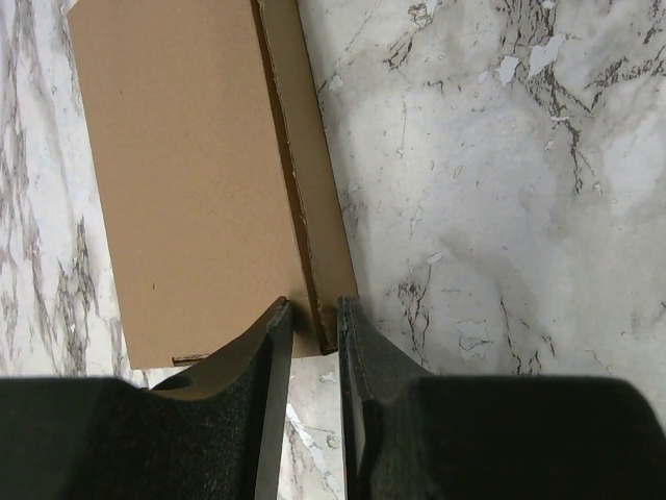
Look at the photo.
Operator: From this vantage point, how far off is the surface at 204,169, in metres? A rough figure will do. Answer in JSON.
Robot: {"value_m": 0.17}
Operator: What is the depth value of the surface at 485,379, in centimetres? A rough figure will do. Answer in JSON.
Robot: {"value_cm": 3}
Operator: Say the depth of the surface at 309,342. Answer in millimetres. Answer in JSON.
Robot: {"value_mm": 145}
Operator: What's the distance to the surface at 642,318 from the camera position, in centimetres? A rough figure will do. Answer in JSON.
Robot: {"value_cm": 12}
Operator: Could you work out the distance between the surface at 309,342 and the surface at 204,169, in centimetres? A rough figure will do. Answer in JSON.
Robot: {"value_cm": 8}
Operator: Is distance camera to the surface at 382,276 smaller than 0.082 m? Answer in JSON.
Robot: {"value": false}
